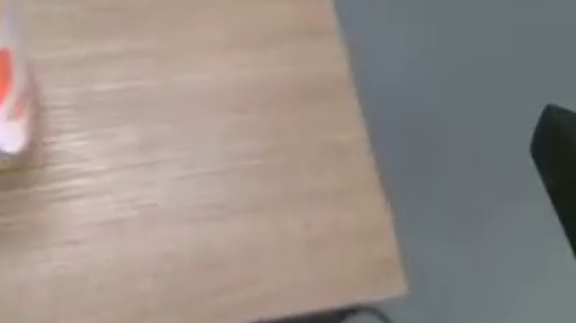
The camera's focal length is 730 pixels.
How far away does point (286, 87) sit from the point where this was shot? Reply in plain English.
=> The camera is separated from point (286, 87) by 14.7 inches.
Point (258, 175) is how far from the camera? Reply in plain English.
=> In camera coordinates, point (258, 175) has a depth of 14.0 inches.
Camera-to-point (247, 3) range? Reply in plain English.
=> The distance from the camera to point (247, 3) is 15.1 inches.
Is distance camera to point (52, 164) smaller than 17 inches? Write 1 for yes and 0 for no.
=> 1
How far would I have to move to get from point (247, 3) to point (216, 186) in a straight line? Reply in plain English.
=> The distance separating point (247, 3) and point (216, 186) is roughly 4.0 inches.
